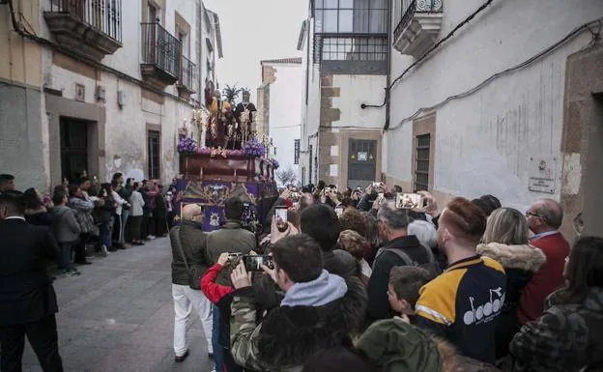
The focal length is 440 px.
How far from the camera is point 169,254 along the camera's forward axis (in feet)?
29.2

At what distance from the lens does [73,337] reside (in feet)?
14.5

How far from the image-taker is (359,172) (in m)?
11.6

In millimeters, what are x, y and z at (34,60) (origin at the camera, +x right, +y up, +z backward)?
(-4568, 2148, -7512)

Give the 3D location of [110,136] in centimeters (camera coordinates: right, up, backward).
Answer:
(-454, 117, -1045)

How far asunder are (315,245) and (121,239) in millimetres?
8354

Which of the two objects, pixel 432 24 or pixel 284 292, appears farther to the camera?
pixel 432 24

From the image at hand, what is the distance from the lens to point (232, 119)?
364 inches

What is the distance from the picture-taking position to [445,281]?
1.99 m

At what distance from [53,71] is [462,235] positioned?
832 centimetres

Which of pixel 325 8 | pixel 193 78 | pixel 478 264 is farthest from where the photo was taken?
pixel 193 78

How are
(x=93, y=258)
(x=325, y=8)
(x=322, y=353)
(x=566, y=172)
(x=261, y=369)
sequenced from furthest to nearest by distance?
(x=325, y=8) > (x=93, y=258) > (x=566, y=172) > (x=261, y=369) > (x=322, y=353)

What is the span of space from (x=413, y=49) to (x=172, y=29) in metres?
9.56

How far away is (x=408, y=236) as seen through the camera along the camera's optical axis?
2.76m

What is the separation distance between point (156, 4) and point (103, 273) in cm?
924

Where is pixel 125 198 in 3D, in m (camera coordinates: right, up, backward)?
(-3.79, -0.27, -9.44)

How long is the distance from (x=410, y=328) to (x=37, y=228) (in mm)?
2919

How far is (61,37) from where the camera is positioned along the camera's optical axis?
798 cm

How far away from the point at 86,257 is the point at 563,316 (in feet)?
26.3

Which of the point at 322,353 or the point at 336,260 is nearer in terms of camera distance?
the point at 322,353

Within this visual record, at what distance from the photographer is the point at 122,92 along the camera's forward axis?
10734mm

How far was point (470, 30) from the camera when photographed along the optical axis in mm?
5758

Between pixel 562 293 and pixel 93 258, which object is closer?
pixel 562 293
